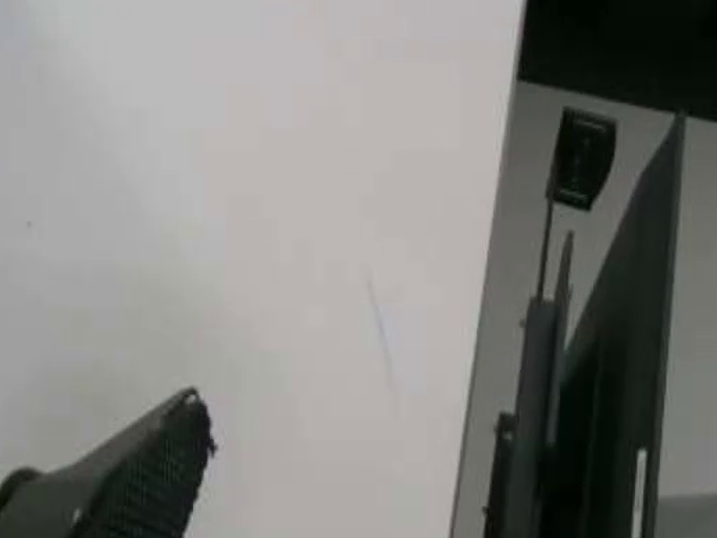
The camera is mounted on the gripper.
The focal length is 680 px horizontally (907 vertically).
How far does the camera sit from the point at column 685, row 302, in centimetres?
277.2 cm
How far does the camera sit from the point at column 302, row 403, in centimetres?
84.4 cm
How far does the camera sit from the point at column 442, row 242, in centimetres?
88.2 cm
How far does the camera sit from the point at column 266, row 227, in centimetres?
92.7 cm
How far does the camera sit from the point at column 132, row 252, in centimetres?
94.7 cm
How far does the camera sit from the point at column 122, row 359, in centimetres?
89.9 cm
